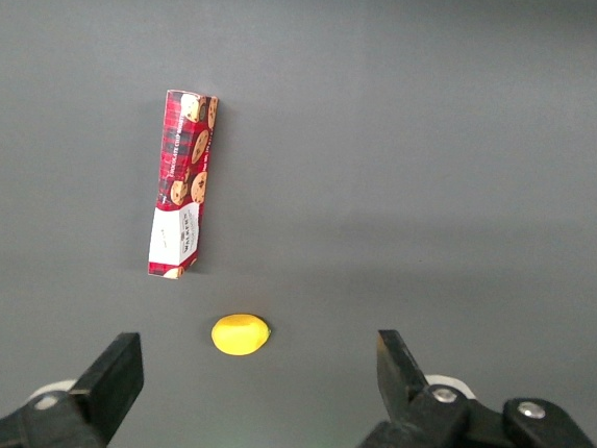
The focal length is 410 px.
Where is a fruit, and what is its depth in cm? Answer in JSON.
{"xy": [240, 334], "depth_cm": 56.9}
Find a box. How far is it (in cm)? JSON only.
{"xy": [182, 198], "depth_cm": 50.1}
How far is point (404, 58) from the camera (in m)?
0.53
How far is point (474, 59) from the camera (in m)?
0.53
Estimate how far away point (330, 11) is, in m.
0.52
